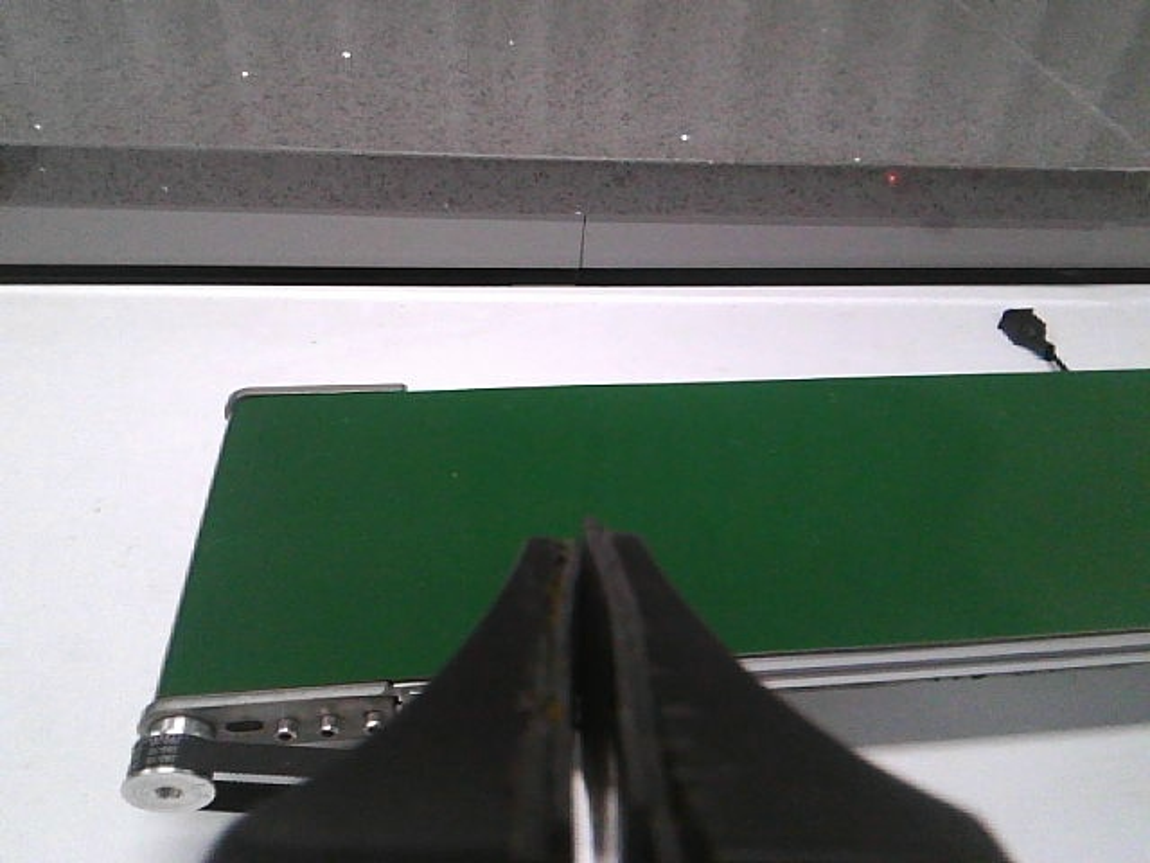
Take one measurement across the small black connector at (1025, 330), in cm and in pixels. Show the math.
Physical span: about 4.8 cm
Endpoints: (1007, 309), (1053, 362)
Apparent span = sqrt((1053 - 1007)^2 + (362 - 309)^2) = 70 px
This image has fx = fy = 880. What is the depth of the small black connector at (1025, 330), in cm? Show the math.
Depth = focal length * physical span / apparent span = 880 * 4.8 / 70 = 60.3 cm
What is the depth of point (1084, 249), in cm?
63.7
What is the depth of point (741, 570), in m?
0.35
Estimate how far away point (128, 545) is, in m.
0.42
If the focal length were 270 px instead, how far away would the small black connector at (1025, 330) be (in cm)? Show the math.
Depth = focal length * physical span / apparent span = 270 * 4.8 / 70 = 18.5 cm
